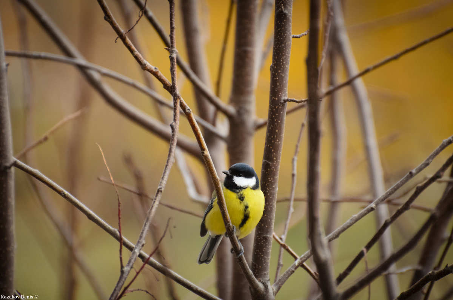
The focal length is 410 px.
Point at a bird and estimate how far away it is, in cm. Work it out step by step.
Location: (236, 206)
Endpoints: (199, 264), (254, 170)
Size in the image = √((254 - 199)² + (264 - 170)²) = 109 px
Actual size ≈ 11.5 cm
Distance from the camera = focal length · actual size / size in the image = 410 · 11.5 / 109 = 43.3 cm
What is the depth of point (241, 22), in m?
0.42
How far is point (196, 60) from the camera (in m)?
0.49
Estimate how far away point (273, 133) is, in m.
0.32
